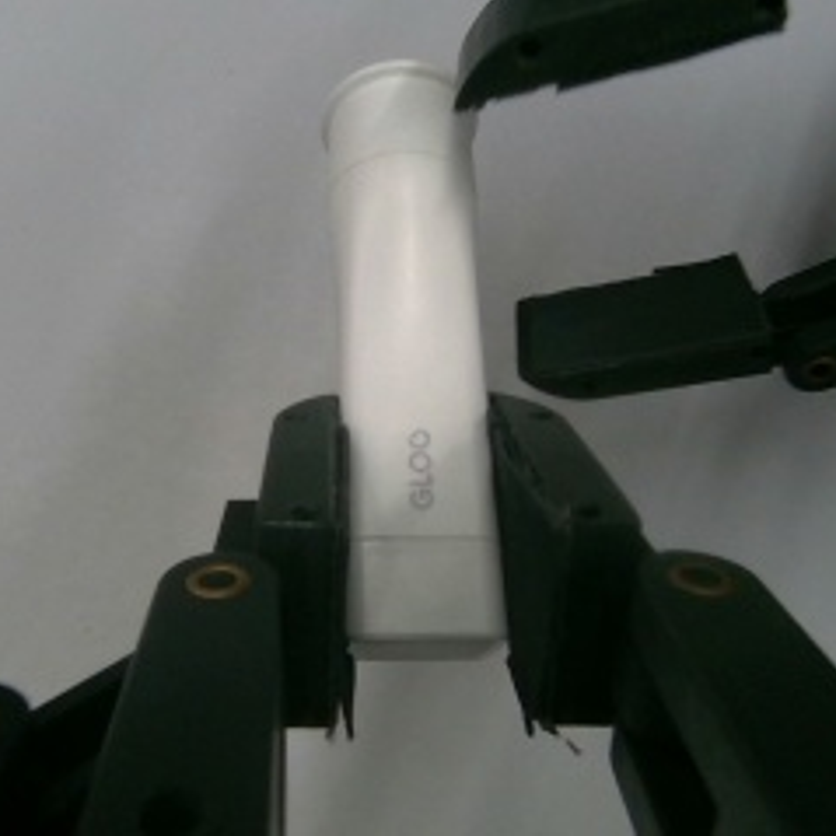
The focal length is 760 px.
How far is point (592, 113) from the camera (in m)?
0.227
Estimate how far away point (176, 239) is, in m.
0.210
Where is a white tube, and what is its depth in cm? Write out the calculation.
Position in the image: (421, 571)
Opposite edges: (344, 364), (481, 357)
Size in pixels = √((481 - 344)² + (364 - 357)²) = 137 px
Actual size ≈ 1.6 cm
Distance from the camera = focal length × actual size / size in pixels = 760 × 1.6 / 137 = 8.9 cm
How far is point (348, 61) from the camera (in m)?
0.232
